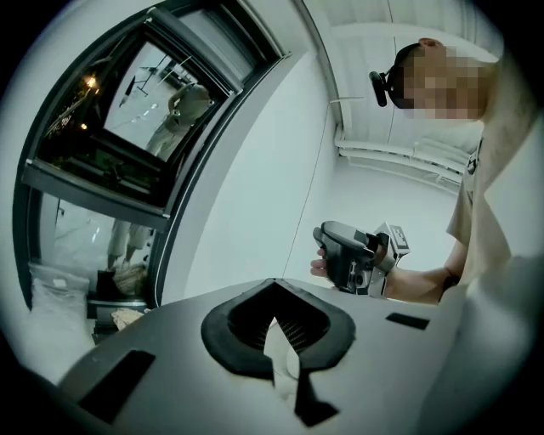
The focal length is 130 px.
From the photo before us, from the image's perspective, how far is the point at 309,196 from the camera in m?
1.111

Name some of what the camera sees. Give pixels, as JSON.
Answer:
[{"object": "window", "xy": [110, 127]}]

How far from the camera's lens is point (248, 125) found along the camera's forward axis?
466 mm

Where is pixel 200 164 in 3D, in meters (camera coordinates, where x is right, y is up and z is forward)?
(-0.344, 0.252, 0.546)

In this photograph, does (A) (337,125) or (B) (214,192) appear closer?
(B) (214,192)

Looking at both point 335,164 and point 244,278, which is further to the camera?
point 335,164

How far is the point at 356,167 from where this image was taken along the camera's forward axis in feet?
5.409

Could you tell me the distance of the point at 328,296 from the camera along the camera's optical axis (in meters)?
0.074

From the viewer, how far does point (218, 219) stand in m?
0.451

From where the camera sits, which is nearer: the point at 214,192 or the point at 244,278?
the point at 214,192

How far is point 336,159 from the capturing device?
1.717m

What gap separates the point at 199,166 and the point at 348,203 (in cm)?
173.4

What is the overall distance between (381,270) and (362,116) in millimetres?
1958

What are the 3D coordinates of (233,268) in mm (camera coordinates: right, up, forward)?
(-183, -240, 569)

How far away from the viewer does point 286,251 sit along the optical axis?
3.278 ft

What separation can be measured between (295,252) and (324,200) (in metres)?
0.786

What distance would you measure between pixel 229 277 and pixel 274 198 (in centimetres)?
46.1

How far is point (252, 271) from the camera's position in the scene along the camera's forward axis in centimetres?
70.0
